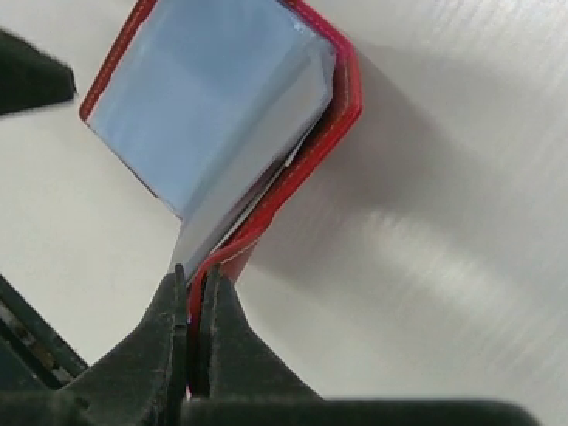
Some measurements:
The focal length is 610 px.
**Is the spot at pixel <178, 316> more distant from the camera than 50 mm?
Options: Yes | No**
Yes

**Say how much deeper the spot at pixel <313, 31> sits than the spot at pixel <130, 415>.
Options: 94 mm | 151 mm**
151 mm

**camera to the spot at pixel <81, 182> distance pls
Options: 496 mm | 287 mm**
287 mm

**I want to know how far the spot at pixel <325, 369> is from the camera.
Options: 45 mm | 79 mm | 140 mm | 247 mm**
247 mm

**Compared with the spot at pixel <400, 154>, is the spot at pixel <6, 17> closer to the camera?
Options: Yes | No**
No

**Between the spot at pixel <178, 316> and the spot at pixel <81, 182>, how far is it?
Options: 114 mm | 196 mm | 336 mm**
196 mm

**The spot at pixel <325, 369> is how far from the spot at pixel <130, 415>?
Options: 187 mm | 395 mm**
187 mm

